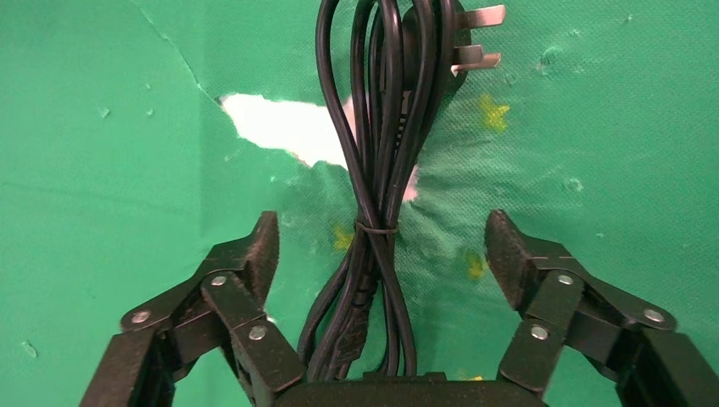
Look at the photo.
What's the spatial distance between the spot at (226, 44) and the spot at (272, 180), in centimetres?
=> Roughly 7.2 centimetres.
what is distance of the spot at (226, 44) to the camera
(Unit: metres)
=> Its depth is about 0.184 metres.
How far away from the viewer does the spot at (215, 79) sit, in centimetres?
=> That's 18.8 centimetres.
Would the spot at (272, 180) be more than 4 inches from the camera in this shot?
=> Yes.
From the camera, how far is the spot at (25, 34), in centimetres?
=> Roughly 21.4 centimetres from the viewpoint.
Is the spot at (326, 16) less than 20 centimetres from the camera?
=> Yes.
